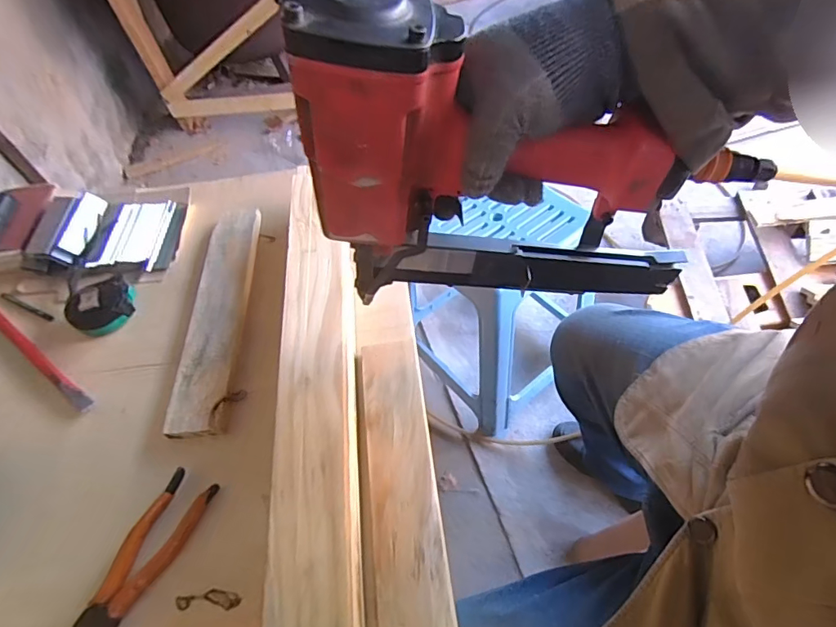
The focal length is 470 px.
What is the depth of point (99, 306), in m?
0.565
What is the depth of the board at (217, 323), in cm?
58.0
